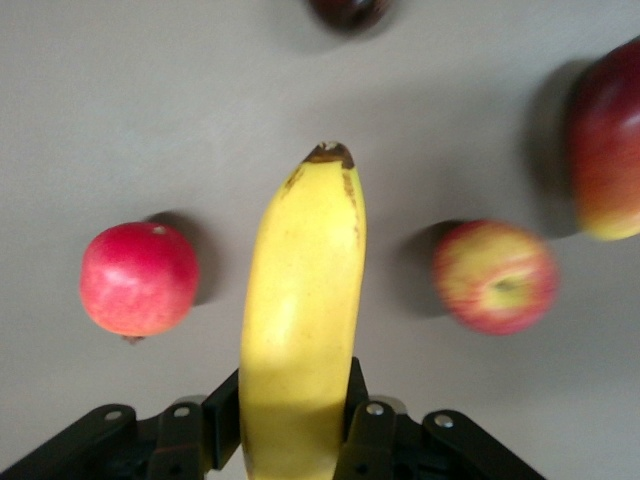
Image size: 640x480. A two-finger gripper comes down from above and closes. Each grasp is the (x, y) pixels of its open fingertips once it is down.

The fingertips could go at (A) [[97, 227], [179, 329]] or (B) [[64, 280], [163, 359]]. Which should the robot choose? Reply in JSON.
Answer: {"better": "A", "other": "slips"}

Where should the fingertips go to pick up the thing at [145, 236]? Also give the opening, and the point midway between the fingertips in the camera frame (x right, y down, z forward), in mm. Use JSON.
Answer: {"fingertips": [[100, 225], [190, 321]], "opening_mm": 90, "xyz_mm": [-123, 22, 270]}

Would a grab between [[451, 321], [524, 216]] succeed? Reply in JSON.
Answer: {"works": true}

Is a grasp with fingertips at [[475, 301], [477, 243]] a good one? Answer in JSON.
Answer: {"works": false, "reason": "too_narrow"}

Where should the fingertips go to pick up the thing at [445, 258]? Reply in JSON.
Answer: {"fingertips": [[438, 315], [537, 224]]}

